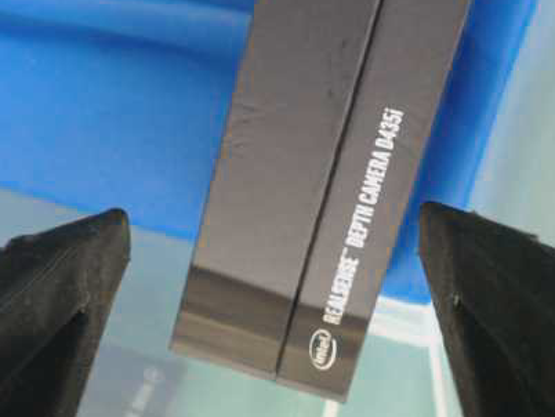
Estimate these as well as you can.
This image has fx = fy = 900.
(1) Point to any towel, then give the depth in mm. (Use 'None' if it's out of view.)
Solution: None
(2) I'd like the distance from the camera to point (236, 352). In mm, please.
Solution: roughly 252 millimetres
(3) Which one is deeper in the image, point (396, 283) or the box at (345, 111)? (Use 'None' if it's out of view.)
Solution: point (396, 283)
